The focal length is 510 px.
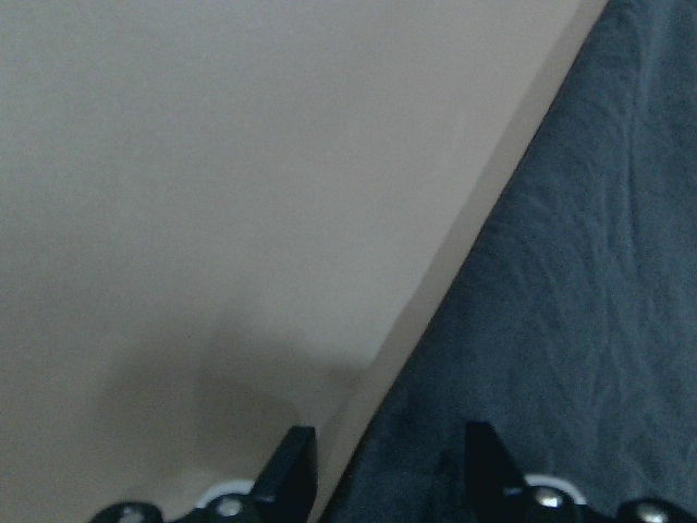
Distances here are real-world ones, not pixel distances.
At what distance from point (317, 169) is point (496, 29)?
0.104m

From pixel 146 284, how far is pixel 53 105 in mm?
52

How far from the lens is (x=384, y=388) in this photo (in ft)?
0.563

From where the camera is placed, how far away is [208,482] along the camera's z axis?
0.142 m

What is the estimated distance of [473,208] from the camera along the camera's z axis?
19.4 centimetres

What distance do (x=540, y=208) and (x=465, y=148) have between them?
0.130ft

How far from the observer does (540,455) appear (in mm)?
183

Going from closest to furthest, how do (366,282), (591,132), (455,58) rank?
(366,282) < (455,58) < (591,132)

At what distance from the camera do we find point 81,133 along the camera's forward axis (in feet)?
0.435

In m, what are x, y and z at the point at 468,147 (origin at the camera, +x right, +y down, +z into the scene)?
(0.046, -0.045, 0.195)

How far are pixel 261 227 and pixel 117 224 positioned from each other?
40 mm

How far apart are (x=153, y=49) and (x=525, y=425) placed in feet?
0.566

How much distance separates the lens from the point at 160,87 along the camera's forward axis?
142mm

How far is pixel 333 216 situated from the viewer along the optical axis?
165mm

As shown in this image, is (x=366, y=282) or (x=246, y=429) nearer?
(x=246, y=429)

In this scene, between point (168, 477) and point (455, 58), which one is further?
point (455, 58)

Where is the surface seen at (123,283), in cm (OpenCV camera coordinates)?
(-6.0, 0.5, 13.5)

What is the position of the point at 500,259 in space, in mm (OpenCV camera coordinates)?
(57, -2, 191)

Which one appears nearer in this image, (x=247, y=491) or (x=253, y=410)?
(x=247, y=491)

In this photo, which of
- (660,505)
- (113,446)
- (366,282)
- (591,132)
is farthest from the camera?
(591,132)

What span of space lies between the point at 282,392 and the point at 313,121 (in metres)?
0.086

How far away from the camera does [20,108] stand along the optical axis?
12.7 cm

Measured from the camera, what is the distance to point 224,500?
104mm
